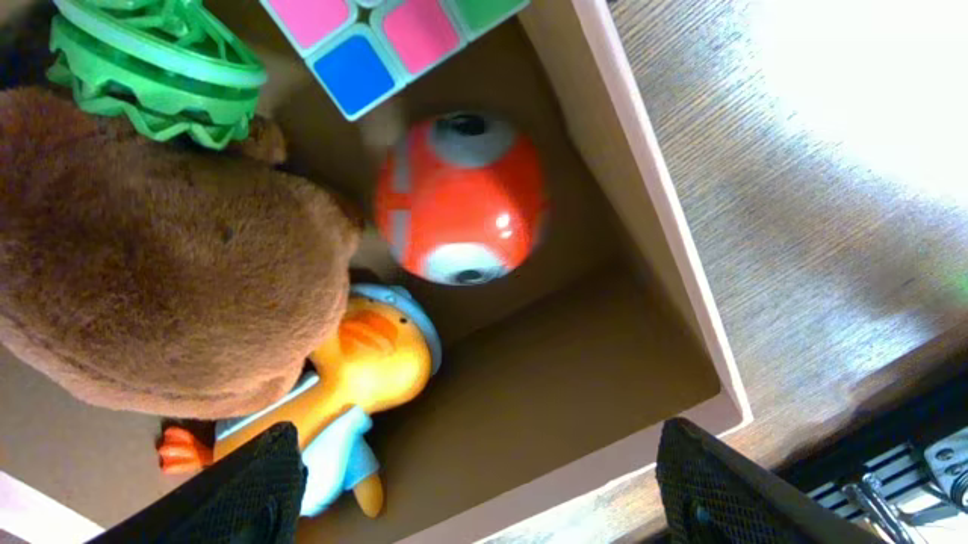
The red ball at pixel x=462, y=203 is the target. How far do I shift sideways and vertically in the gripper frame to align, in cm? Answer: Left: 0.7cm; up: 2.5cm
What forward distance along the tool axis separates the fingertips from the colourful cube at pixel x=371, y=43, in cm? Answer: Approx. 6.2cm
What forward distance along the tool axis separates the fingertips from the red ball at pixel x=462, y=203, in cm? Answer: Approx. 7.5cm
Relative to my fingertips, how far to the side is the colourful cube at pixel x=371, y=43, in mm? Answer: Left: 27mm
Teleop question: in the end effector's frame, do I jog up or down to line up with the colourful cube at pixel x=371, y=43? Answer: Up
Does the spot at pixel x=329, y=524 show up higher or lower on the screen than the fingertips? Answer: Lower
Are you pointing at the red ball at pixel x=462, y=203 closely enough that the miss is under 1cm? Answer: No
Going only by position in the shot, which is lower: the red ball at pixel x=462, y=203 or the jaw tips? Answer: The jaw tips
